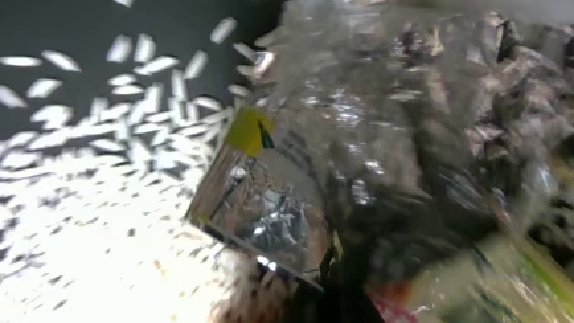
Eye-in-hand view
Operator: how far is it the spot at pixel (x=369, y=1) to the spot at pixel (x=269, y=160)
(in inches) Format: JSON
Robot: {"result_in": 1.6}
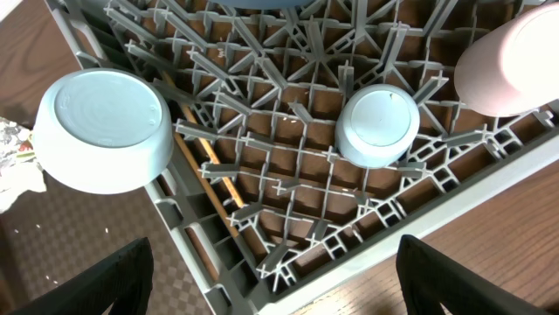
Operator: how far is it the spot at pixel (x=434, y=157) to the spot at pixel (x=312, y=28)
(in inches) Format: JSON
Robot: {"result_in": 7.0}
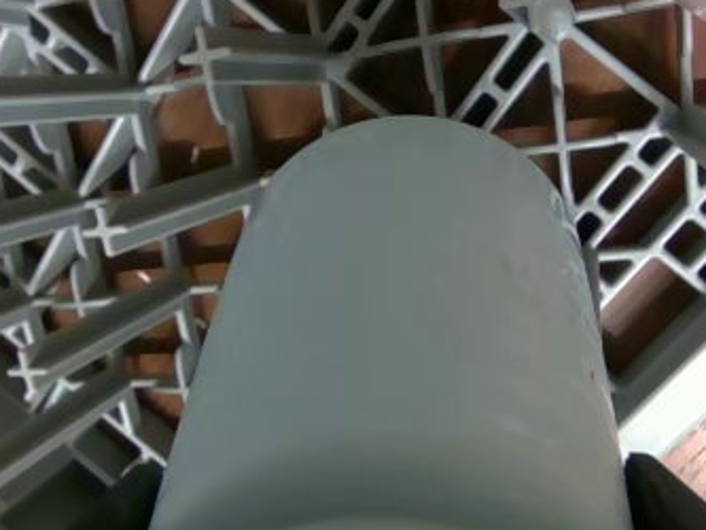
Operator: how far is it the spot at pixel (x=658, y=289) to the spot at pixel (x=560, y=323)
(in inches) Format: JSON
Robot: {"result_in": 6.0}
